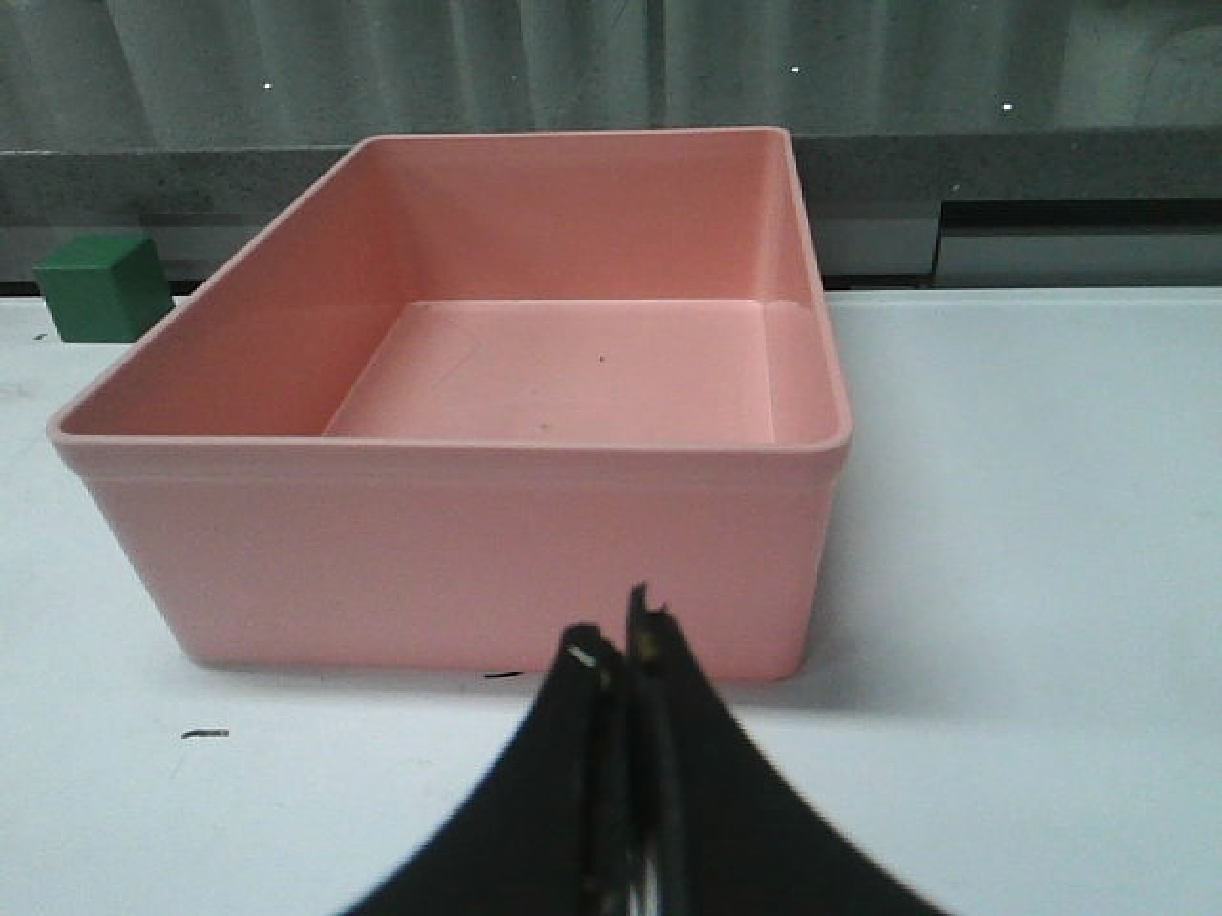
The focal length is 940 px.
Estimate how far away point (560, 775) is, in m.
0.08
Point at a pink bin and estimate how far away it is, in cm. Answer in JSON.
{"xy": [516, 376], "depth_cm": 50.4}
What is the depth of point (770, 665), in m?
0.32
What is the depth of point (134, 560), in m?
0.32
